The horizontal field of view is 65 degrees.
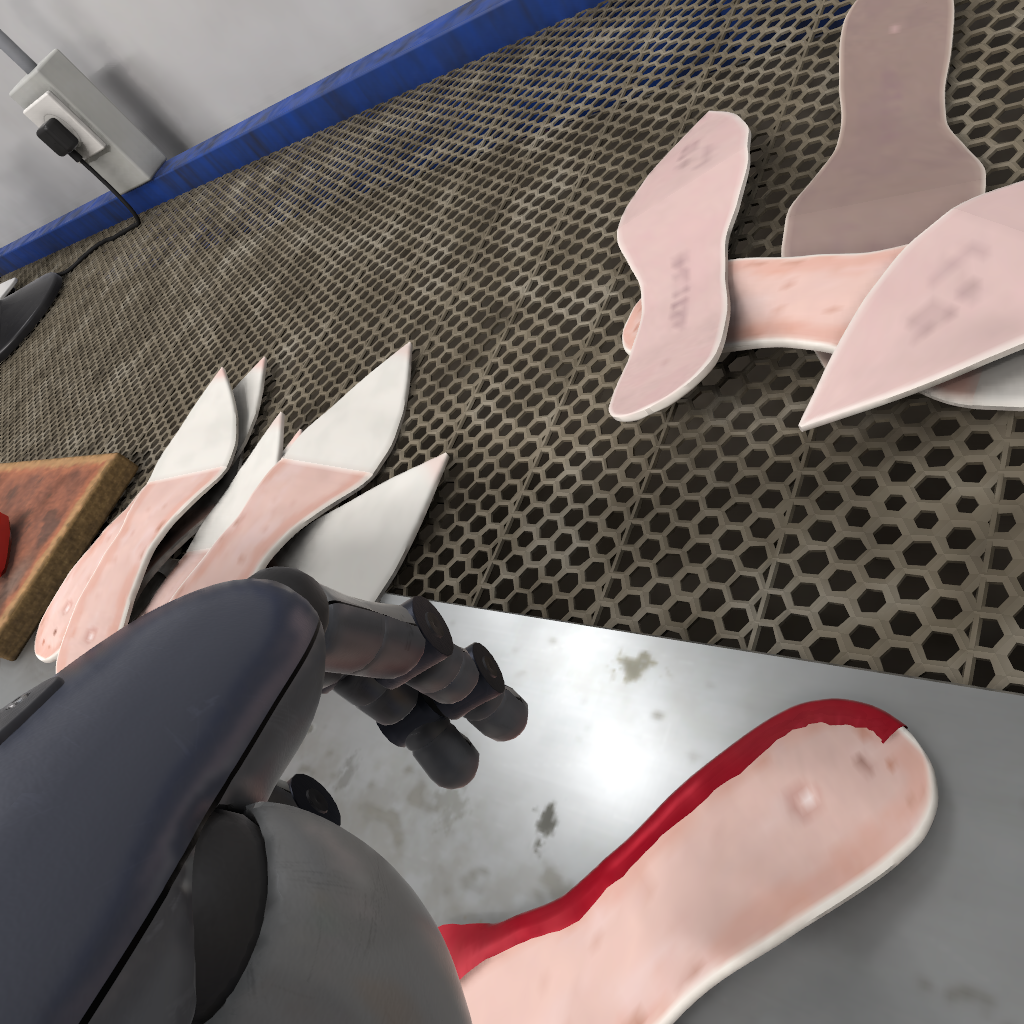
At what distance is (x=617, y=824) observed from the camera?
0.259 metres

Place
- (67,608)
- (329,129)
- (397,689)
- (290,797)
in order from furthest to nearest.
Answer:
(329,129), (67,608), (397,689), (290,797)

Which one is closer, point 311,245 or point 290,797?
point 290,797

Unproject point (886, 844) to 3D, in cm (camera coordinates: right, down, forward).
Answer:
(9.5, 8.5, 20.6)

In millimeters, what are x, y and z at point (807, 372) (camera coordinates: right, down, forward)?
(159, -75, 435)

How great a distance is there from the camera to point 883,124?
364 mm

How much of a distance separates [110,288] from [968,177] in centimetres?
101.6

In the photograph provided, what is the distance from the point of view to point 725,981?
0.715 ft

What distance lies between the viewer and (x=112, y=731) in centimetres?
8.9

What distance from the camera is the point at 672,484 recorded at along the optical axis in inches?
12.94

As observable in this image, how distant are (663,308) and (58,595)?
42.1 cm

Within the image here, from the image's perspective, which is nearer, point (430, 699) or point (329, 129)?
point (430, 699)

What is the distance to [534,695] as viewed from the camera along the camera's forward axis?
1.002 feet

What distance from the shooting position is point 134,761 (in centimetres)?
8.7

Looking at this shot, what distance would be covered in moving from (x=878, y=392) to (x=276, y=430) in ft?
1.183

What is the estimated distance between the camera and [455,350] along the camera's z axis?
48.0 cm

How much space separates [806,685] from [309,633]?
178 mm

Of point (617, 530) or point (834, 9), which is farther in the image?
point (834, 9)

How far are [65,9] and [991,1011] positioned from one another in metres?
1.313

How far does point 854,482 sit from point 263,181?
0.829 m

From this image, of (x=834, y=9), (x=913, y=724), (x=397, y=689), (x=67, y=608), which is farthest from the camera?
(x=67, y=608)

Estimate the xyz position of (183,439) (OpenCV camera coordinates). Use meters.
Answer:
(-0.232, -0.051, 0.570)

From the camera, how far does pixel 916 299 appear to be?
0.927 feet
